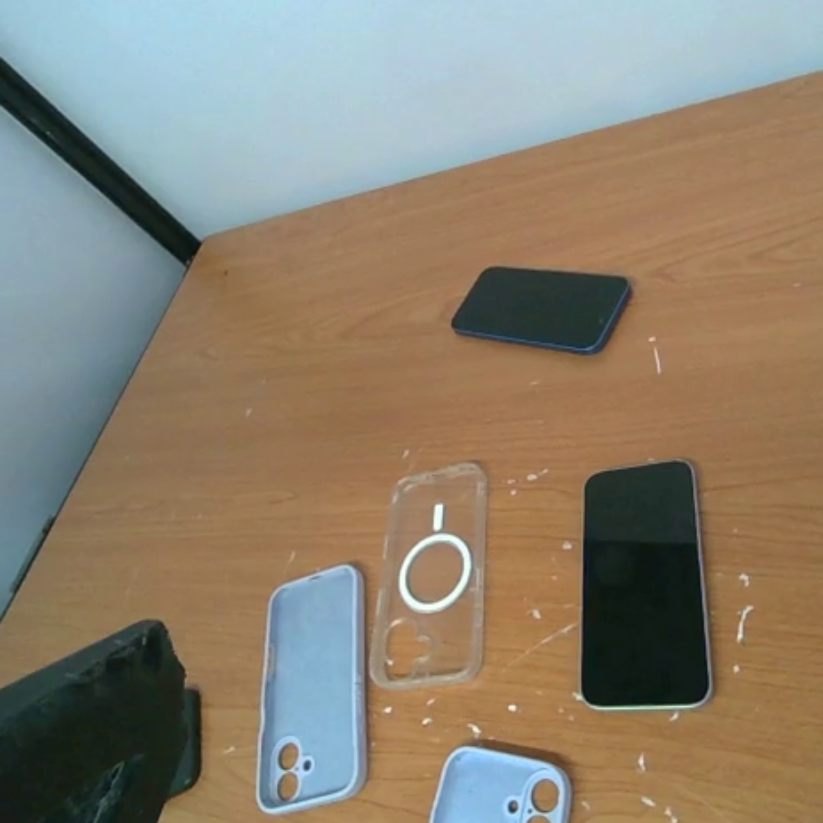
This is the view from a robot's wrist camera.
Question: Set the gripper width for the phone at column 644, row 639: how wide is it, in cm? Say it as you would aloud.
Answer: seven centimetres

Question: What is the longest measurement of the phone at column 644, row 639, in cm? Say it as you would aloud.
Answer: fourteen centimetres

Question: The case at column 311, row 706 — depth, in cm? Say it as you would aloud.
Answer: forty-six centimetres

